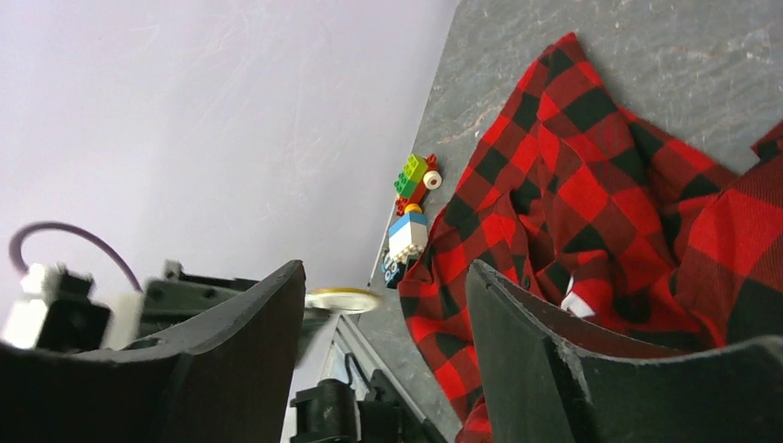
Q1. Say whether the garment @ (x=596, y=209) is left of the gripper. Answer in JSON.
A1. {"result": false}

